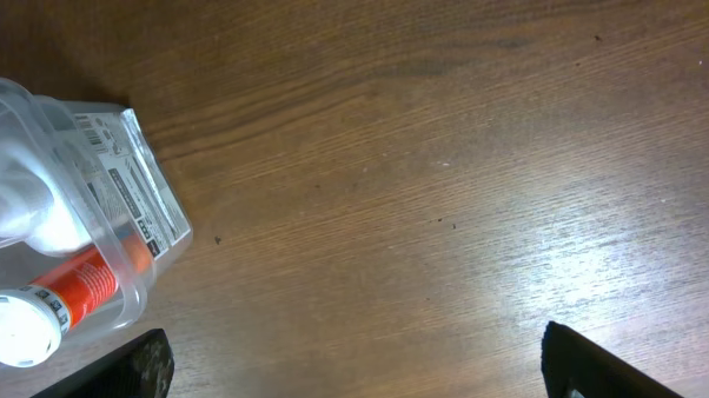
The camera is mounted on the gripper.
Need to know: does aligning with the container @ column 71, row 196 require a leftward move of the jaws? Yes.
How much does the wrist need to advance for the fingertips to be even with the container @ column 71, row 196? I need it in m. 0.094 m.
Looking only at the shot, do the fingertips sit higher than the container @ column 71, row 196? No.
